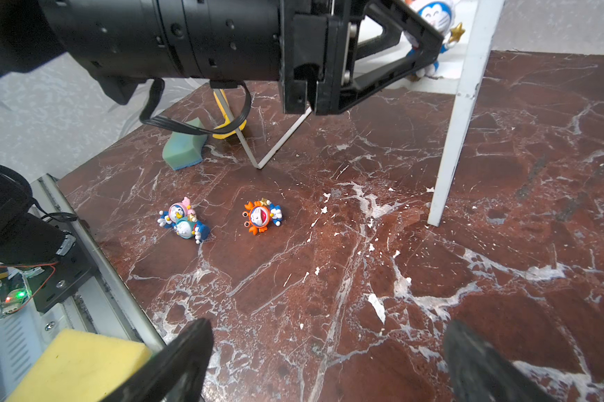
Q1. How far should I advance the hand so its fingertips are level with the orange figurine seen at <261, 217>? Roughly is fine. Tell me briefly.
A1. 20 centimeters forward.

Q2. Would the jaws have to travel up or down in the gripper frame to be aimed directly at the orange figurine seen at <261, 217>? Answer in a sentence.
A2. You'd move down.

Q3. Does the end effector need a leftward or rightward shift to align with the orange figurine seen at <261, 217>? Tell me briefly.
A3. Should be left.

